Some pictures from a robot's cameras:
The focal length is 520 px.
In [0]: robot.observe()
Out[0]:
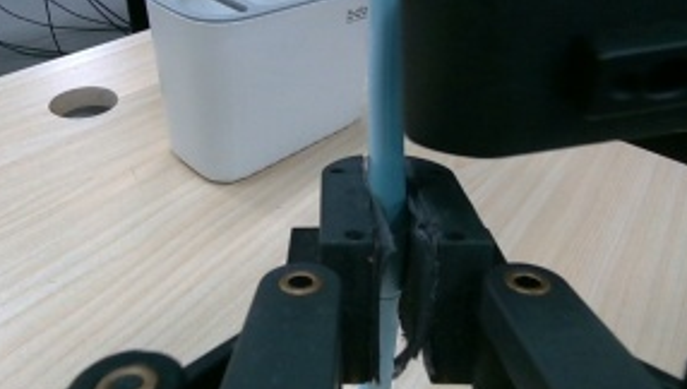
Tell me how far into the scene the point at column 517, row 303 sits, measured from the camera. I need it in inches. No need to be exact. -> 3 inches
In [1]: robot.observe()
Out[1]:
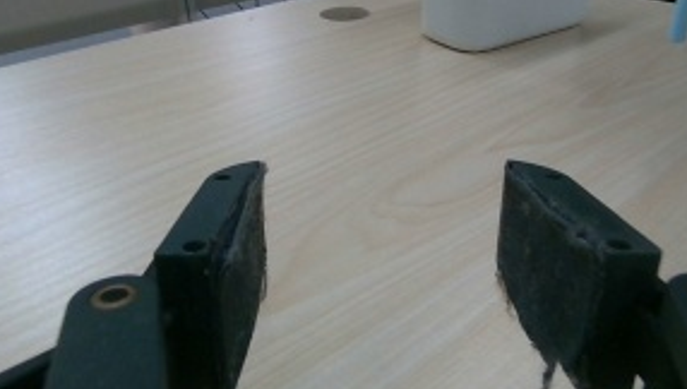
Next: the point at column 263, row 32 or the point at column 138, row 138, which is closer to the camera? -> The point at column 138, row 138
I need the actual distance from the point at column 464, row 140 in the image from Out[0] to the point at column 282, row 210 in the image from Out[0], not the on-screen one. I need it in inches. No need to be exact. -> 10 inches
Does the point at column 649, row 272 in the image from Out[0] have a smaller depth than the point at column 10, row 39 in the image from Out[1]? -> Yep
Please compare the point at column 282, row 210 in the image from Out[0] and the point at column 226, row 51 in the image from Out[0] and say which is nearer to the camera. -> The point at column 226, row 51 in the image from Out[0]
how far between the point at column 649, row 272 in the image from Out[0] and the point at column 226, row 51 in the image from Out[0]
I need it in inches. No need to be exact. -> 11 inches
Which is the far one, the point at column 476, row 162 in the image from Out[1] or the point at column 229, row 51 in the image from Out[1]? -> The point at column 229, row 51 in the image from Out[1]
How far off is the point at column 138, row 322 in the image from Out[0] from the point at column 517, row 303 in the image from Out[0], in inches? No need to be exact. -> 9 inches
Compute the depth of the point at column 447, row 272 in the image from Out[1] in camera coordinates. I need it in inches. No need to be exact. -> 8 inches
